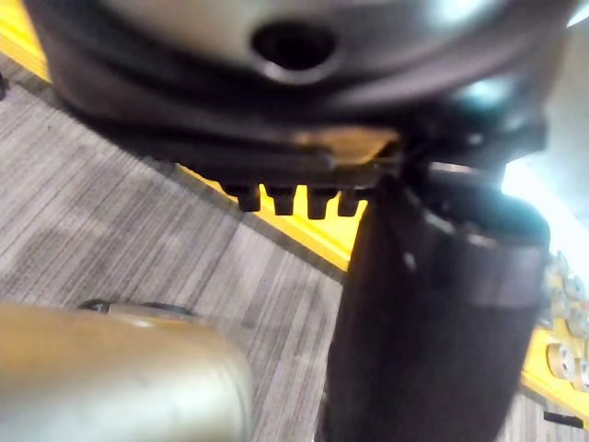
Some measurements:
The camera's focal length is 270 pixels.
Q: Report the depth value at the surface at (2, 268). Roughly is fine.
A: 0.44 m.
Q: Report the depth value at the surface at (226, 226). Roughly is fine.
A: 0.64 m.
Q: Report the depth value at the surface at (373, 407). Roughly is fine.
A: 0.06 m.
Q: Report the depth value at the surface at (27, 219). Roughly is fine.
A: 0.47 m.
